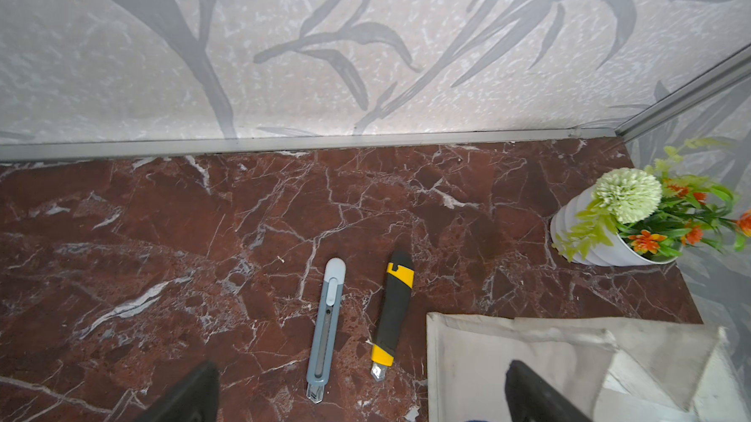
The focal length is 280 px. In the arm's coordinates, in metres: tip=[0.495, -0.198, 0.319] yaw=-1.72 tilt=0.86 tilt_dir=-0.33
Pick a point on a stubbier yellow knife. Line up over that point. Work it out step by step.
Stubbier yellow knife: at (393, 310)
Going straight down, the gripper lands at: (318, 346)
Error right in the image ~ 0.098 m
Error up in the image ~ 0.043 m
Image right, in the arm's axes = (cos(yaw), sin(yaw)) = (cos(-1.72), sin(-1.72)) = (-0.149, -0.989)
Image up, in the arm's axes = (-sin(yaw), cos(yaw)) = (0.989, -0.149)
Move = error right * image right + error up * image up = 0.098 * (-0.149, -0.989) + 0.043 * (0.989, -0.149) = (0.028, -0.103) m
New position = tip + move = (0.495, -0.198) + (0.028, -0.103) = (0.523, -0.301) m
Length of the move = sqrt(0.028**2 + (-0.103)**2) = 0.107 m
Lined up already (within 0.02 m)? 0.107 >= 0.02, so no
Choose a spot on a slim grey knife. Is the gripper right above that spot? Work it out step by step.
Slim grey knife: at (327, 327)
Going straight down, the gripper lands at: (318, 346)
Error right in the image ~ 0.011 m
Error up in the image ~ 0.022 m
Image right, in the arm's axes = (cos(yaw), sin(yaw)) = (cos(-1.72), sin(-1.72)) = (-0.149, -0.989)
Image up, in the arm's axes = (-sin(yaw), cos(yaw)) = (0.989, -0.149)
Move = error right * image right + error up * image up = 0.011 * (-0.149, -0.989) + 0.022 * (0.989, -0.149) = (0.020, -0.014) m
New position = tip + move = (0.495, -0.198) + (0.020, -0.014) = (0.515, -0.212) m
Length of the move = sqrt(0.020**2 + (-0.014)**2) = 0.024 m
Lined up (within 0.02 m)? 0.024 >= 0.02, so no
